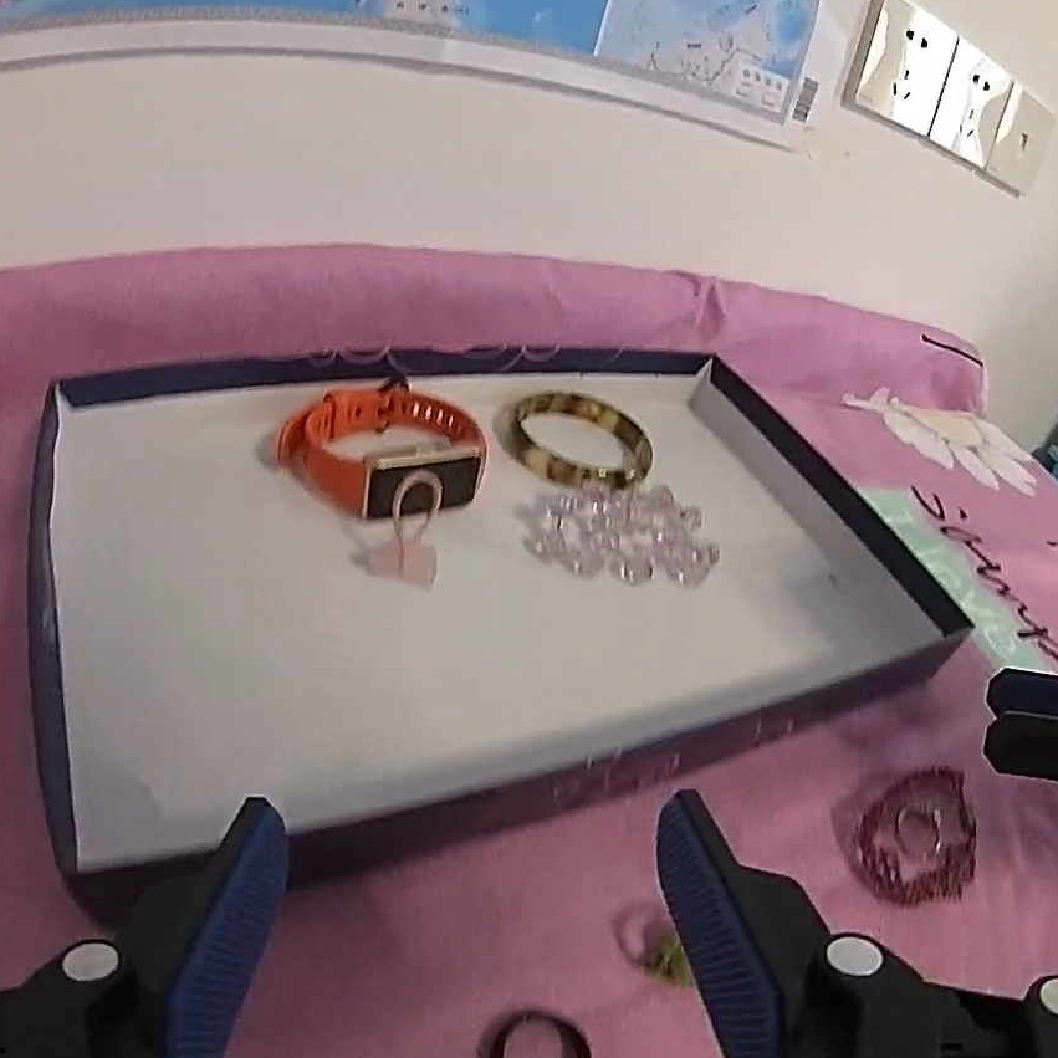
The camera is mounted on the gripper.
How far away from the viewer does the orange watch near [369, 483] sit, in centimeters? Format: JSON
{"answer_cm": 24.0}
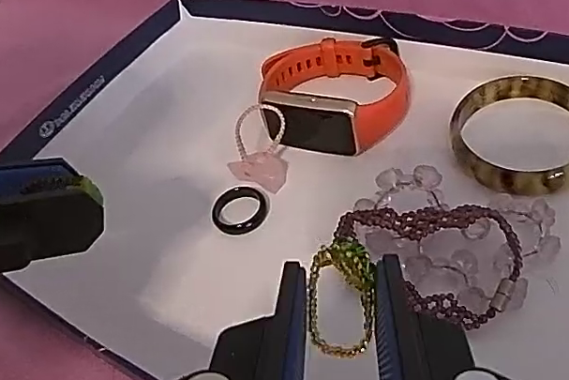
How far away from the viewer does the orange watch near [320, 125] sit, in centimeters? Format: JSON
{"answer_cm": 22.9}
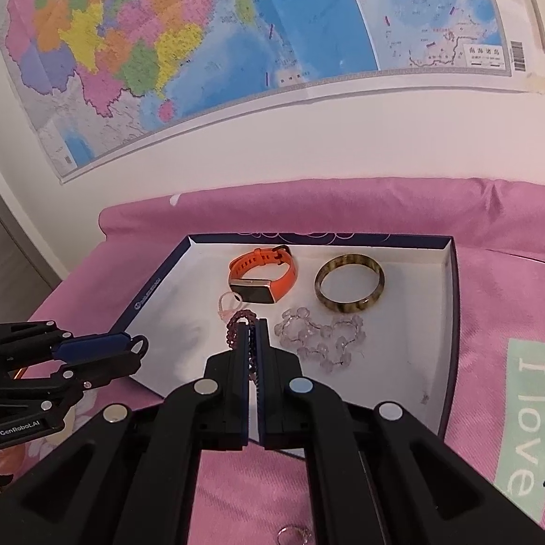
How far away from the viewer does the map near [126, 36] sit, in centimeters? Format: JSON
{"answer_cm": 27.8}
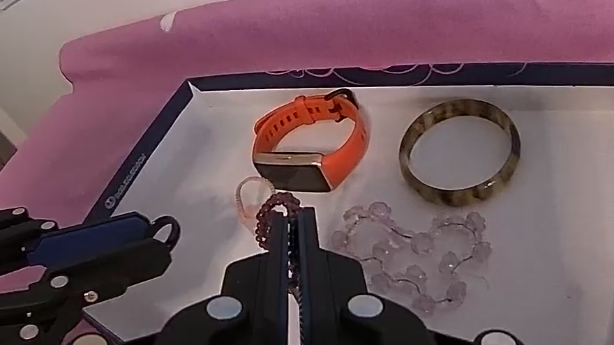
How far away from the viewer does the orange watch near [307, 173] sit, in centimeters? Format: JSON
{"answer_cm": 21.5}
